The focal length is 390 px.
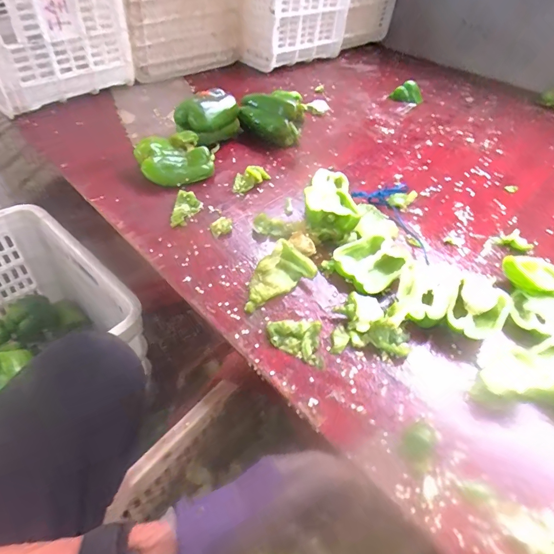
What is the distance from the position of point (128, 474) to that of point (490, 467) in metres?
0.37

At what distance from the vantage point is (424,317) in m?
0.47

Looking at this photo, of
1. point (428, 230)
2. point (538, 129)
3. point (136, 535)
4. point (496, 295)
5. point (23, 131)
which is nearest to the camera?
point (136, 535)

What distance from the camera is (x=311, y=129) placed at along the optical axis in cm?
84.0

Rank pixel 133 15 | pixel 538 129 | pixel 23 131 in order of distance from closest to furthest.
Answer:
pixel 23 131 → pixel 538 129 → pixel 133 15

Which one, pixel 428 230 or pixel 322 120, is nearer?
pixel 428 230

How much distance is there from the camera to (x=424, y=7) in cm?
98.6

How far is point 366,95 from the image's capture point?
3.313 feet

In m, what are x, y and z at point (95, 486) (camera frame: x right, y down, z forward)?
(-0.191, 0.221, 0.407)

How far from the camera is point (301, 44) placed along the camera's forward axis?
1093mm

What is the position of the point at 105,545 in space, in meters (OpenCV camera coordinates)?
(-0.111, 0.175, 0.250)

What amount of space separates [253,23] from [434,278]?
918mm

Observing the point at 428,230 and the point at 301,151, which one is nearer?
the point at 428,230

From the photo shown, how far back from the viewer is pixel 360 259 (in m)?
0.55

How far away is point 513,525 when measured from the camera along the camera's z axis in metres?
0.34

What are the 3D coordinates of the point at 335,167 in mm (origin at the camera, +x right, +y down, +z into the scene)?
(113, -213, 745)

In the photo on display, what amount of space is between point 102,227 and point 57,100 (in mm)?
417

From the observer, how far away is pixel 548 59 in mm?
932

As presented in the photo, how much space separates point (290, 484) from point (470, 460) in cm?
21.1

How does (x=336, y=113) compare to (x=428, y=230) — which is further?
(x=336, y=113)

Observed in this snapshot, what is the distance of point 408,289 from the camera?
1.639ft

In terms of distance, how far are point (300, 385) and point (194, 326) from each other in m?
0.50

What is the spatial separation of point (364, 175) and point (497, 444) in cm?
50.7
